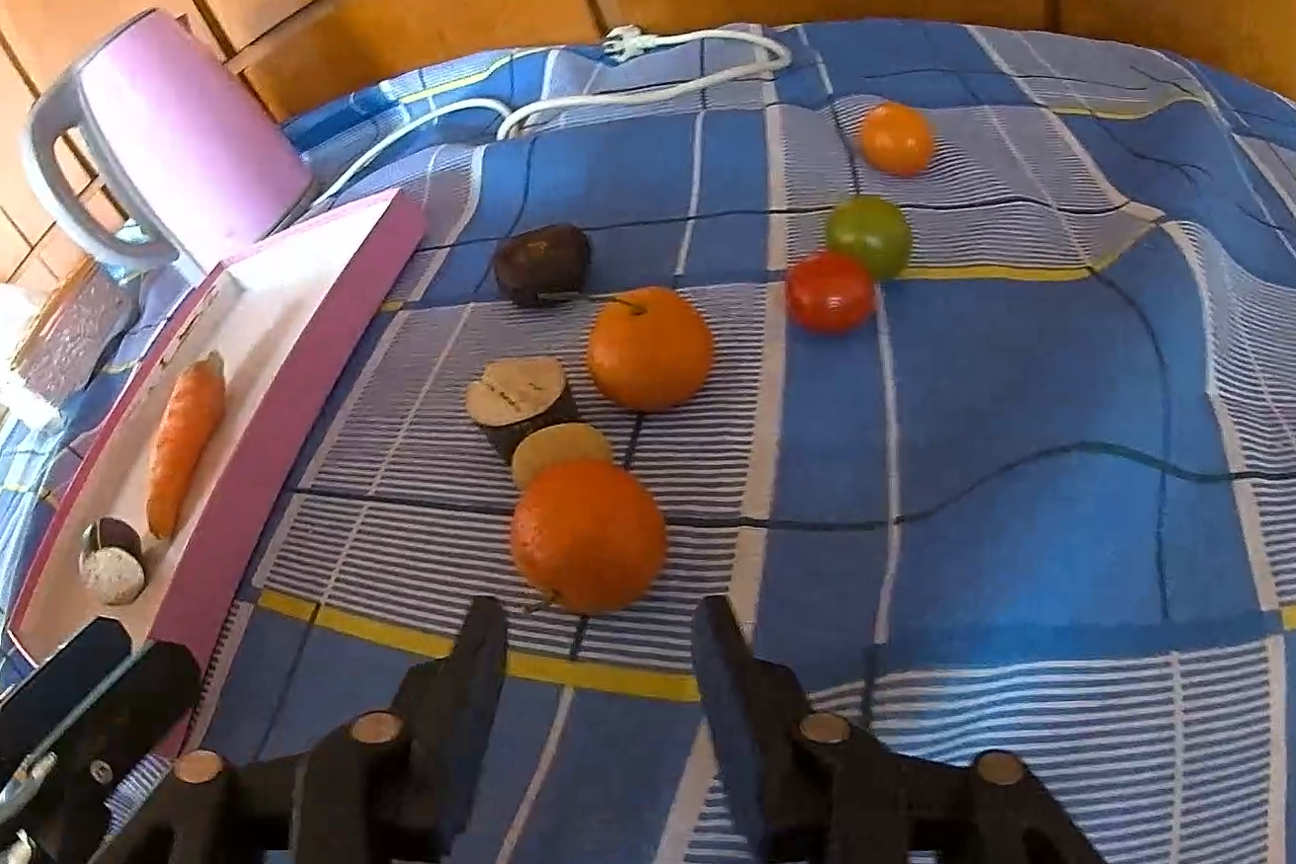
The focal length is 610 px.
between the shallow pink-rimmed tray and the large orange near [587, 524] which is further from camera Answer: the shallow pink-rimmed tray
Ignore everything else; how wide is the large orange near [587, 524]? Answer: 0.037 metres
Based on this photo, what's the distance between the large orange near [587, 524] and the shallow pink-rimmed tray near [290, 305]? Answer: 0.282 metres
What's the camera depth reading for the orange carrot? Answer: 0.262 metres
